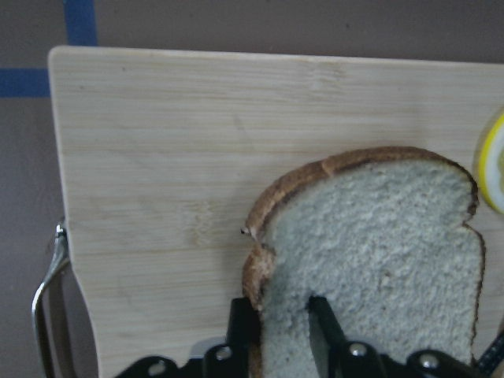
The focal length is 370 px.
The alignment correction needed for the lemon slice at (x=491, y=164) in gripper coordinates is 3.7 inches to the right and 2.7 inches up.
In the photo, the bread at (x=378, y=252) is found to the right of the gripper.
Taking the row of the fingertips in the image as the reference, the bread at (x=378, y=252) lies above it.
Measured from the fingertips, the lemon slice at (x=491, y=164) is 4.5 inches away.
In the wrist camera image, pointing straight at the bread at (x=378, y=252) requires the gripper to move up.
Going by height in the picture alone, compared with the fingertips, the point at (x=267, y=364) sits lower.
